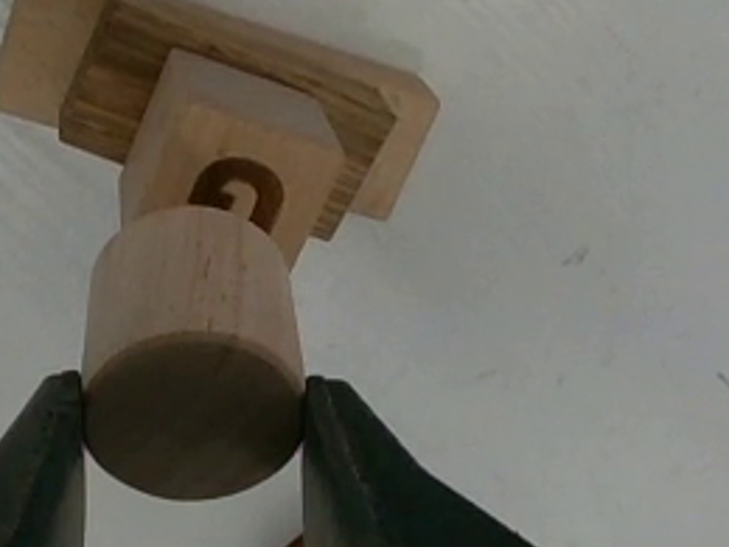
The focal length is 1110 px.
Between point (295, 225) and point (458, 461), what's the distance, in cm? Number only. 12.4
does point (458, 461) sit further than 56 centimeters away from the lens no
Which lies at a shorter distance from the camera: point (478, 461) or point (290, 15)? point (290, 15)
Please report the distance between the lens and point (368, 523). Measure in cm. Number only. 9.3
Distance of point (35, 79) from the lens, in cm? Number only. 21.0
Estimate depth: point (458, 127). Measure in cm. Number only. 24.6
